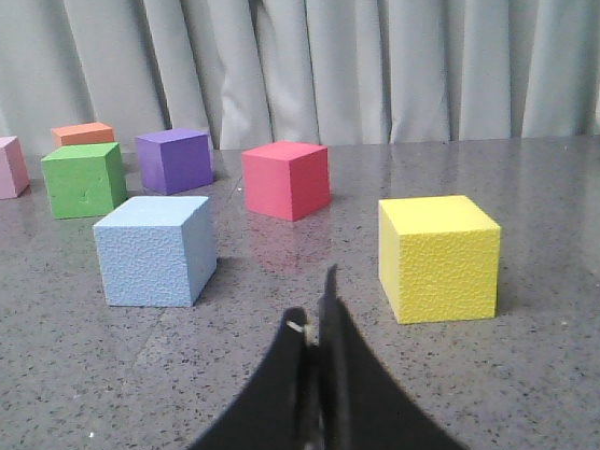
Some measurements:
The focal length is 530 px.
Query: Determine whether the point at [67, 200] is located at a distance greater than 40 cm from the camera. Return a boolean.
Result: True
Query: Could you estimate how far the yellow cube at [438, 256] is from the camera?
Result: In camera coordinates, the yellow cube at [438, 256] has a depth of 30.9 cm.
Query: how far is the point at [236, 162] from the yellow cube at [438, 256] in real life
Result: In the real scene, the yellow cube at [438, 256] and the point at [236, 162] are separated by 45.4 cm, point to point.
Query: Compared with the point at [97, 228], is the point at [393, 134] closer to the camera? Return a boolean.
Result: False
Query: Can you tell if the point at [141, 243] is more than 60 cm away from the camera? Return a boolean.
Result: False
